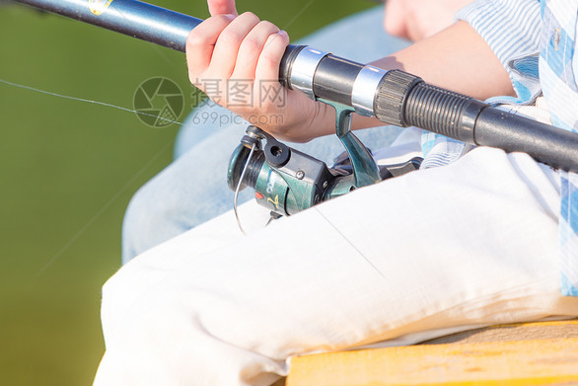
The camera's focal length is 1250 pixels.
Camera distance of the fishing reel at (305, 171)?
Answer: Its depth is about 0.766 m.
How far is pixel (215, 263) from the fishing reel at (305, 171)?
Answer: Roughly 0.084 m.
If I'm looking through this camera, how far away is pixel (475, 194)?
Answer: I'd estimate 0.719 m.
